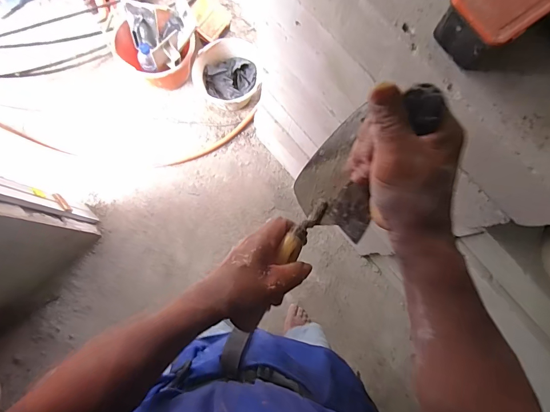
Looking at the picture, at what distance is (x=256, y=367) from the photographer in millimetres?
428

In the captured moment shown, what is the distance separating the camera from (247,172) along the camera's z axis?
53.50 inches

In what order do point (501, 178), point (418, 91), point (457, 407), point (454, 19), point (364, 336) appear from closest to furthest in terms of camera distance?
point (418, 91), point (457, 407), point (454, 19), point (501, 178), point (364, 336)

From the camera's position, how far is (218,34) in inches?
54.59

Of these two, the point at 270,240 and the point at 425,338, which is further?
the point at 270,240

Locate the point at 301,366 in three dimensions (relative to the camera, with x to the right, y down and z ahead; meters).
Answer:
(0.033, 0.214, 0.483)

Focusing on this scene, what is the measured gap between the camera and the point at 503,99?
1.515 ft

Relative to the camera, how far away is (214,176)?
1.357 meters

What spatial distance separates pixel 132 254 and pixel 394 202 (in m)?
1.238

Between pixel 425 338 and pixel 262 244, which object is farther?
pixel 262 244

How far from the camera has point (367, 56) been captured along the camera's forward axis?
0.549 meters

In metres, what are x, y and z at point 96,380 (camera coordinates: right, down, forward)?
(-0.166, 0.161, 0.324)

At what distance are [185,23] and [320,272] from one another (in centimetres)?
100.4

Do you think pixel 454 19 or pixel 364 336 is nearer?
pixel 454 19

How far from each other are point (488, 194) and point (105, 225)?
1228 mm

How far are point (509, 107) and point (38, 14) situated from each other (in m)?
1.774

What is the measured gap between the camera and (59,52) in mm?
1323

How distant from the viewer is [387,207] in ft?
0.941

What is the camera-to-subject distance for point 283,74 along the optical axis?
835 millimetres

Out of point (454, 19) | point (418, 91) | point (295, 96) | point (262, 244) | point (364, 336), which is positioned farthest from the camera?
point (364, 336)

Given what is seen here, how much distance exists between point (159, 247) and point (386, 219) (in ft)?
3.857

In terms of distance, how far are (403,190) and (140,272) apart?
1240 mm

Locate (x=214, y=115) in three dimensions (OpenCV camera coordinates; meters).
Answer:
(-0.243, -0.359, 1.395)
